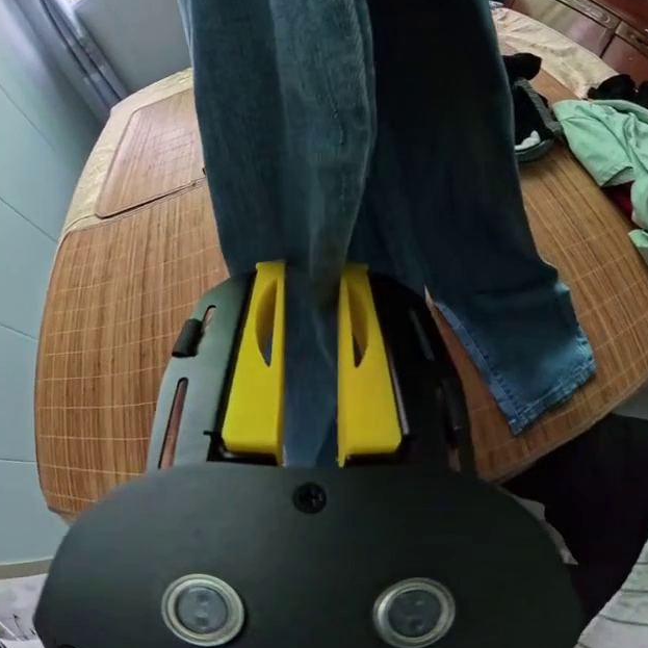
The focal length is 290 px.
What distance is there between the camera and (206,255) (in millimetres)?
838

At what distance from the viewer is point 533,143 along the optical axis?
0.780m

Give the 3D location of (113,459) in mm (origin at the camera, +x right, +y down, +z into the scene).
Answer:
(-595, 424, 680)

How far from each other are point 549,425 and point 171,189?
1429 mm

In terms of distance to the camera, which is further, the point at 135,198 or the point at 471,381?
the point at 135,198

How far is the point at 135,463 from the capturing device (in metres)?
0.676

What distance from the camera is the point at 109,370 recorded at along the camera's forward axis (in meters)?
0.762

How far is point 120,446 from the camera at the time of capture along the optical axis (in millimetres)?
693

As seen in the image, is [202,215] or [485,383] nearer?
[485,383]

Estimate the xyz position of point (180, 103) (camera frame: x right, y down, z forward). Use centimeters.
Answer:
(-77.1, -114.7, 114.0)

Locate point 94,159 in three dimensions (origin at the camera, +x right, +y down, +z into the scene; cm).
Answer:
(-123.7, -82.2, 108.5)

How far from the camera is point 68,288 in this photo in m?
0.855

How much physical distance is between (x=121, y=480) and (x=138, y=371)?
0.330 m

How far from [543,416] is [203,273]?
1.009 m

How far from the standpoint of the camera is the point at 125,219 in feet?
3.042

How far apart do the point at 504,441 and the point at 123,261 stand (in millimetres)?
1270

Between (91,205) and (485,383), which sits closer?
(485,383)

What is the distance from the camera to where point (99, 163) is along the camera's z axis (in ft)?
3.525

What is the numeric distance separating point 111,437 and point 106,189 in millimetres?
1046

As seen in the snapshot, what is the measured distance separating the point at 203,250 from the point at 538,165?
1248mm

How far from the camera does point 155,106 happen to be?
1.166 metres
